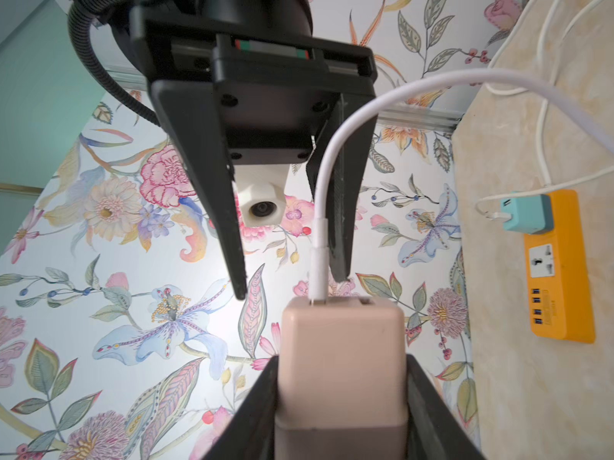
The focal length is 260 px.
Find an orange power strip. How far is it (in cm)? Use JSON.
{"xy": [561, 310], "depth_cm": 26.6}
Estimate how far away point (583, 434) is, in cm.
25.9
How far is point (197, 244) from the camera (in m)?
0.555
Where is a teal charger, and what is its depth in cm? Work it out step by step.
Position in the image: (530, 209)
Opposite edges: (524, 197), (528, 233)
Size in pixels = √((528 − 524)² + (233 − 197)²) = 36 px
True size ≈ 3.9 cm
Distance = focal length × true size / size in pixels = 260 × 3.9 / 36 = 28.2 cm
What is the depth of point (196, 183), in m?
0.094
